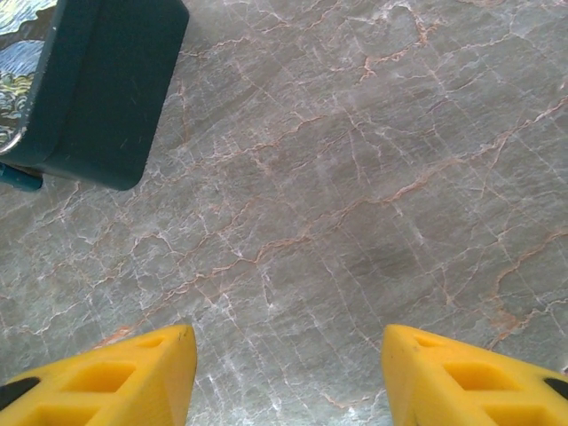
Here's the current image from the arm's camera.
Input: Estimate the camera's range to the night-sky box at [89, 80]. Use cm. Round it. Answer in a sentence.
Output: Along the camera's viewing axis, the night-sky box at [89, 80] is 16 centimeters out.
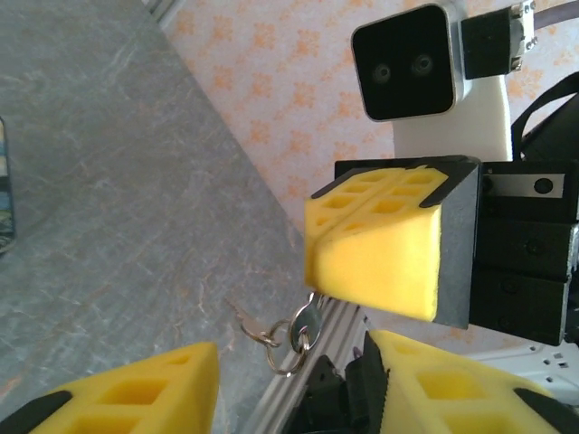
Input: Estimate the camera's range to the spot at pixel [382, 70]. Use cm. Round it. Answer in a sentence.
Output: Along the camera's viewing axis, the spot at pixel [382, 70] is 15 centimeters out.
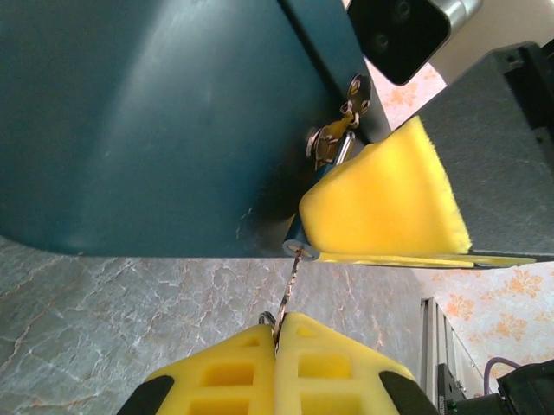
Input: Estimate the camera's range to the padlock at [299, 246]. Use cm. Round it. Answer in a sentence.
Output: Along the camera's viewing axis, the padlock at [299, 246] is 10 centimeters out.
